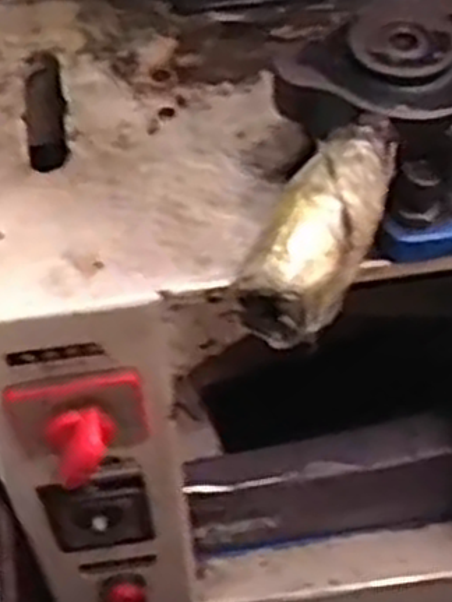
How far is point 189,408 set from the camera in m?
0.80

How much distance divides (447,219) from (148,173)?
0.429 ft

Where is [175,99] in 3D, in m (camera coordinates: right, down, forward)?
(-0.024, -0.096, 0.493)

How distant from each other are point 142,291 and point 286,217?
3.63 inches

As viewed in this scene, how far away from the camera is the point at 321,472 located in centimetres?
71.6

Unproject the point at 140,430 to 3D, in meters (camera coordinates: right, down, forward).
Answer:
(-0.041, 0.061, 0.496)

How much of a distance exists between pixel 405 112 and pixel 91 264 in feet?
0.47

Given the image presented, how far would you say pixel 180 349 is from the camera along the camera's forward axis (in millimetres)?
474

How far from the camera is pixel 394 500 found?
75.0cm

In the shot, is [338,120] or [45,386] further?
[45,386]

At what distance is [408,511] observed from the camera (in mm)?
758

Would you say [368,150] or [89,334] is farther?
[89,334]

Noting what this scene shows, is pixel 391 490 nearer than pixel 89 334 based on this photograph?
No

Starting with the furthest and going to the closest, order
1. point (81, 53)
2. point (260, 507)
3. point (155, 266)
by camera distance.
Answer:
point (260, 507)
point (81, 53)
point (155, 266)

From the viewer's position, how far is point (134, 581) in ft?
2.18

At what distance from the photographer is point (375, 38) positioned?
15.94 inches

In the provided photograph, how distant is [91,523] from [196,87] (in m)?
0.24

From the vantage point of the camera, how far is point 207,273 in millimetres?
436

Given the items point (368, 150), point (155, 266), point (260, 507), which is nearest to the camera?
point (368, 150)

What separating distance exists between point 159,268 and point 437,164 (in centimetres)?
12.0

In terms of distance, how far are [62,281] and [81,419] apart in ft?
0.23

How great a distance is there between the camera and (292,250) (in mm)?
347

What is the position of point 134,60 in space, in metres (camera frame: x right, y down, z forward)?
(-0.045, -0.120, 0.511)
